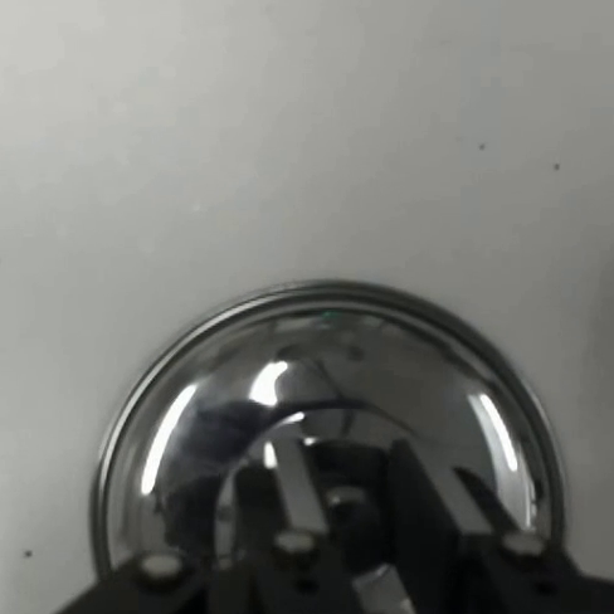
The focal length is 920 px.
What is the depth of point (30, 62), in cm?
18.0
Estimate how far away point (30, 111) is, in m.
0.181
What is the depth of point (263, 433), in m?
0.181
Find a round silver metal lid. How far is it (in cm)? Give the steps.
Pixel: (326, 359)
Edge pixels: (108, 434), (536, 403)
Span in pixels = √((536 − 108)² + (434 − 403)²) = 429 px
True span ≈ 8.4 cm
Distance from the camera = focal length × true span ÷ span in pixels = 920 × 8.4 ÷ 429 = 18.0 cm
